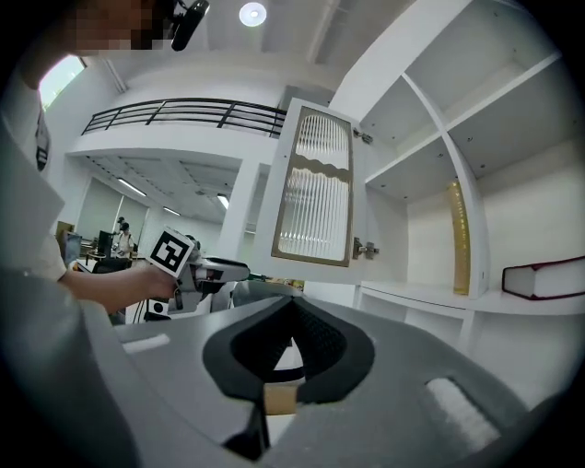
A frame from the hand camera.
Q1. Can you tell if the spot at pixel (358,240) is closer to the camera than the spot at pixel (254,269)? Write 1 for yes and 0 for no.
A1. 0

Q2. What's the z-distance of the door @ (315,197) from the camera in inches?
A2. Approximately 14.5in.

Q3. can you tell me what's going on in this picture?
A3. a fisheye view from a gripper shows a person holding a device with a black and white marker on it, next to a white shelving unit in a big white room with an upper level.

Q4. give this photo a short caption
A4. gripper's view beside an open white cabinet

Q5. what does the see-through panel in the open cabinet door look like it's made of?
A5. ribbed glass or clear plastic

